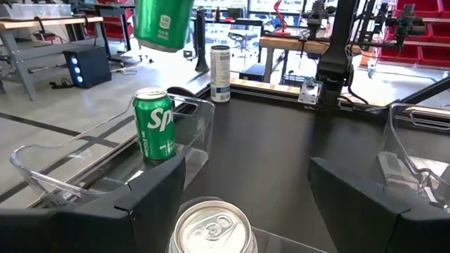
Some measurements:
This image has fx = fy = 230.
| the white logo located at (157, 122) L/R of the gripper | left |
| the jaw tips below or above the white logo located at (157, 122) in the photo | below |
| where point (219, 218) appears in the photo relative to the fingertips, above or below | below |
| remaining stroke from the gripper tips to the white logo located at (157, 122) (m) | 0.268 |
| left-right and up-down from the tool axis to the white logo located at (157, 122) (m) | left by 0.128 / down by 0.067 |
